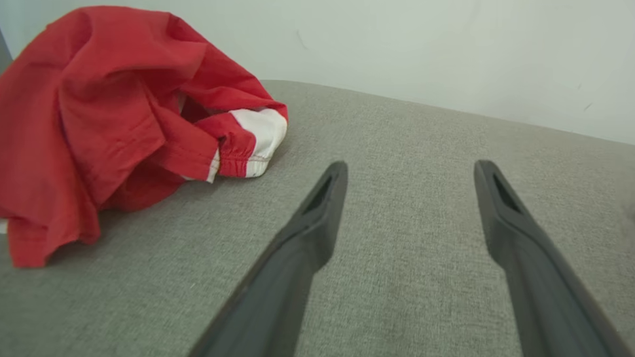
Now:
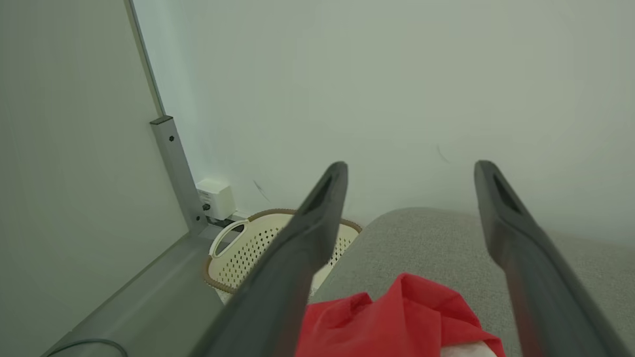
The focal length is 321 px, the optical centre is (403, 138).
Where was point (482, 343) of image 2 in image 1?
[267, 108]
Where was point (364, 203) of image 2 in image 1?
hidden
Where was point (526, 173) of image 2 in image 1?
[373, 60]
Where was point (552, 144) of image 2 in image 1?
[392, 32]
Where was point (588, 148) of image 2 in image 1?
[420, 35]
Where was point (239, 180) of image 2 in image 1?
hidden
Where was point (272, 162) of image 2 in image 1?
hidden
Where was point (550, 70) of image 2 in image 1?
out of view
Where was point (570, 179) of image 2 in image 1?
[409, 64]
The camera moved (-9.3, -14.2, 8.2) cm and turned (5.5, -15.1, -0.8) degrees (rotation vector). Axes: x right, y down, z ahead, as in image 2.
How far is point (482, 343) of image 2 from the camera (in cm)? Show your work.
Match in image 1: (267, 108)
Lens distortion: small
Without the rotation = (267, 108) rotated by (-5.5, 15.1, 0.8) degrees = (359, 139)
Shift in y = 139 − 343 = -204 px
Pixels from centre = 139 − 138 = 1 px
Depth = (focal length × move down − pixels from centre × move ahead) ÷ shift = (321 × (-14.2) − 1 × 8.2) ÷ (-204) = (-4558.2 − 8.2) ÷ (-204) = -4566.4 ÷ (-204) = 22.4 cm
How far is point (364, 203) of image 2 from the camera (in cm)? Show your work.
Match in image 1: hidden, so can't triangulate
Estimated depth ≈ 63.7 cm
